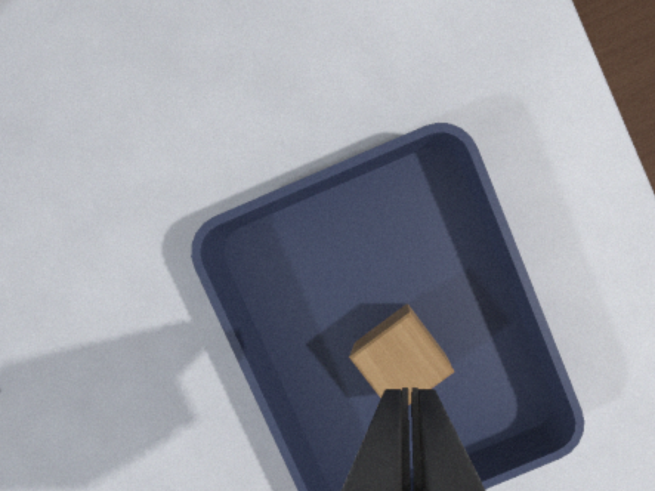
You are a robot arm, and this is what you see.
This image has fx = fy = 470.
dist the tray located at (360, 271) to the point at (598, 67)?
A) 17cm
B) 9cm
A
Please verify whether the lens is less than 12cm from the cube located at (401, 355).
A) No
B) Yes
A
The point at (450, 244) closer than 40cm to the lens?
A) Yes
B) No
A
